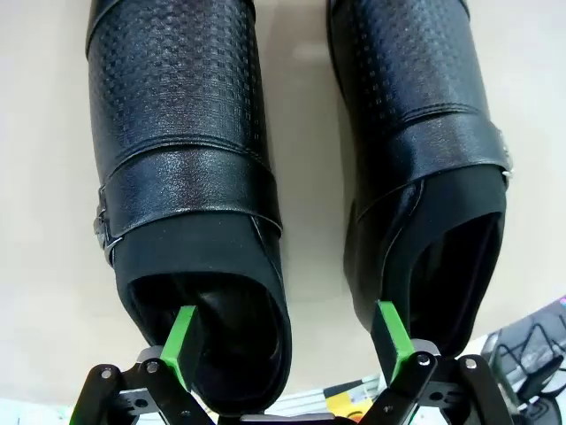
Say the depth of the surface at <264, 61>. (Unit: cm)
15.9 centimeters
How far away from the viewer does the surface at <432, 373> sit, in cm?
8.5 centimeters
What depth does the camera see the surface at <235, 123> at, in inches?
4.4 inches
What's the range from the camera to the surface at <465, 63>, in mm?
113 millimeters
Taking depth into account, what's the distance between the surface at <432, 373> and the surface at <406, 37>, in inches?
5.0 inches
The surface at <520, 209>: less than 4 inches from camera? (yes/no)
no
